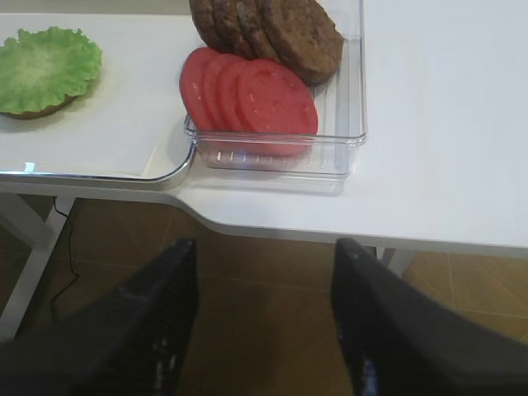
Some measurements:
What's the straight-line gap from fingertip to the lettuce leaf? Answer in m. Reply in plain English. Distance from the fingertips to the lettuce leaf: 0.365 meters.
